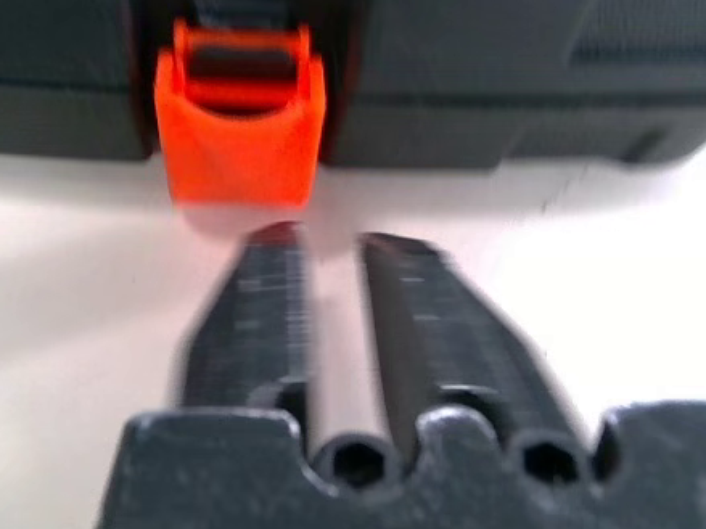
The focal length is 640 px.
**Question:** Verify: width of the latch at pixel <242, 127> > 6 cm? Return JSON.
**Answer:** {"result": false}

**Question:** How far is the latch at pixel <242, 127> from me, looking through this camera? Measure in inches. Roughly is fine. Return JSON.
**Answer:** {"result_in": 4}

